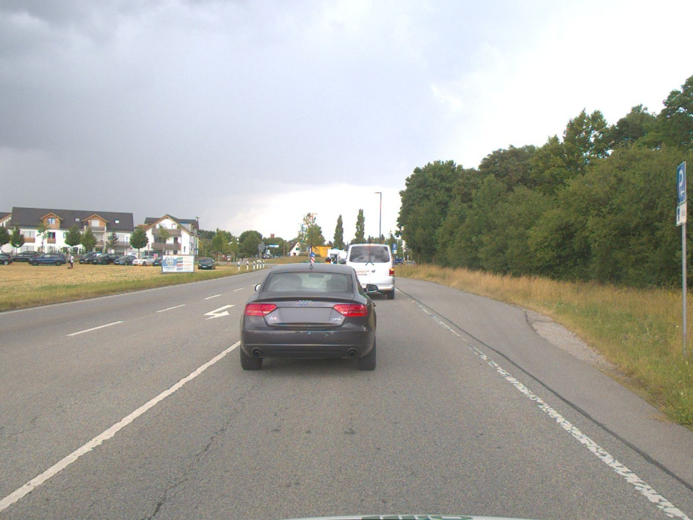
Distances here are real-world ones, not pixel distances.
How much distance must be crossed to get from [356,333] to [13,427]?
3794mm

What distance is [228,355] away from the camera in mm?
11033

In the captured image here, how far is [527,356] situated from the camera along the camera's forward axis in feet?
36.0

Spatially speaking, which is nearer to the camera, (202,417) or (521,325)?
(202,417)

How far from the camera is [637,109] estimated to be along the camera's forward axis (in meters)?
54.3

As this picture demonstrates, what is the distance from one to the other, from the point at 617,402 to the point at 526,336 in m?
6.49

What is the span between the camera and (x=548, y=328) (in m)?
16.7

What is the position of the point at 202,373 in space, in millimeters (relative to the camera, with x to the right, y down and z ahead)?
(-1885, 1421, 9313)

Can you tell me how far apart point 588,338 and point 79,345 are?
31.9ft

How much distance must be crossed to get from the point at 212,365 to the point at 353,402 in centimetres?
311

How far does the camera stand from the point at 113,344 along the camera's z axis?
41.0 feet

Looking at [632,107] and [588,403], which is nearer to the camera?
[588,403]

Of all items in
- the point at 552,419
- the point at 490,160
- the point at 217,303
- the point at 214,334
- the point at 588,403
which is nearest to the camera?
the point at 552,419

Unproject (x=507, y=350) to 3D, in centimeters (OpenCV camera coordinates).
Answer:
(268, 144, 1156)

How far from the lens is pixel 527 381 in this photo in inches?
341

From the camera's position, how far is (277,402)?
7.51 m

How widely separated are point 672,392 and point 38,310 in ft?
58.3

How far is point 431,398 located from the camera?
766 centimetres

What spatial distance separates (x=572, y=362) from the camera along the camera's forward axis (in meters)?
10.4

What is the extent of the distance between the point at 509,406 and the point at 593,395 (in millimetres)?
1249

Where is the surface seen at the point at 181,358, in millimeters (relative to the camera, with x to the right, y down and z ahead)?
(-2495, 1425, 10753)

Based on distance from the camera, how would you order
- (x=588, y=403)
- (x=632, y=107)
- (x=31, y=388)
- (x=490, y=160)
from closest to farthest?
(x=588, y=403)
(x=31, y=388)
(x=632, y=107)
(x=490, y=160)
